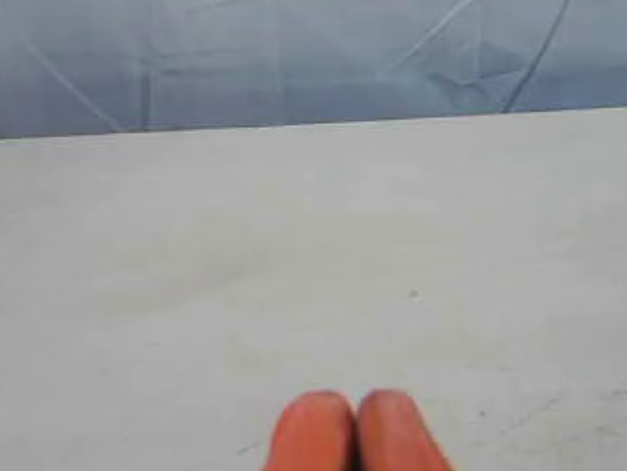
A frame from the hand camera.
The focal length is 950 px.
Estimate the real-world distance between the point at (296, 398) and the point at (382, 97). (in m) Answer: 0.372 metres
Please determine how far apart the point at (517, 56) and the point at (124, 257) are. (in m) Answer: 0.361 metres
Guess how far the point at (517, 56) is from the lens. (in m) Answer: 0.734 metres
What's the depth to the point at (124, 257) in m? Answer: 0.546 metres
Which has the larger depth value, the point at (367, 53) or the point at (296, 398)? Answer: the point at (367, 53)
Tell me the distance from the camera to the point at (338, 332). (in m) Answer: 0.471 metres
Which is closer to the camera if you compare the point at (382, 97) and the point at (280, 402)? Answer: the point at (280, 402)
